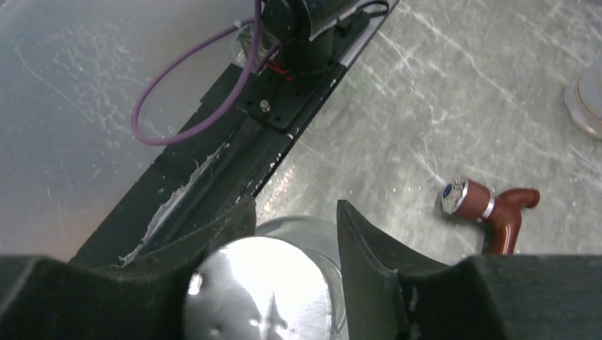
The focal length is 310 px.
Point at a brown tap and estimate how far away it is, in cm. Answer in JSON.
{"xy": [469, 201], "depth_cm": 27.3}
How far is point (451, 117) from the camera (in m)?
0.344
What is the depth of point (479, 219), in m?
0.283
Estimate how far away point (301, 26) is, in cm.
26.9
